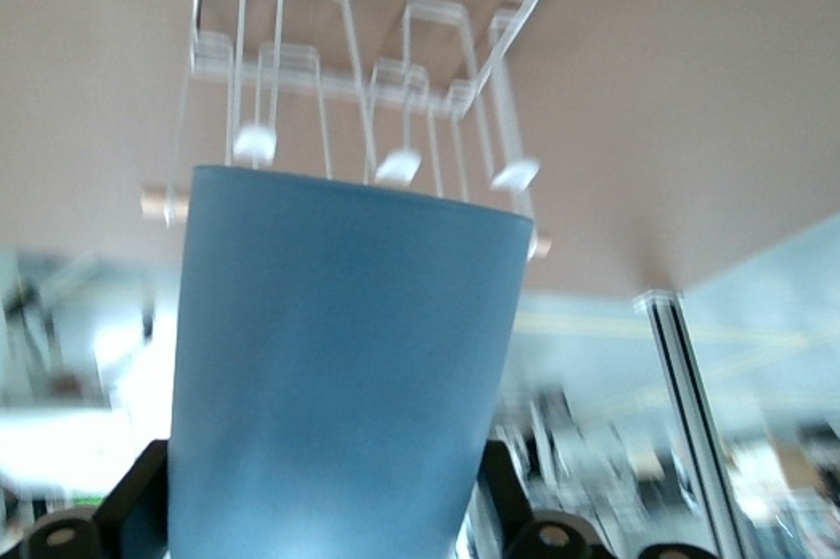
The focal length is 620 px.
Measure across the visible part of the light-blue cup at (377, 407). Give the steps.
Actual size ~ 7.2 cm
Edge pixels: (176, 381), (490, 422)
Size in the image = sqrt((490 - 176)**2 + (422 - 381)**2) = 317 px
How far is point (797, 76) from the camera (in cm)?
52.4
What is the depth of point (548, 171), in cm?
63.6
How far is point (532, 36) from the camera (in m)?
0.470
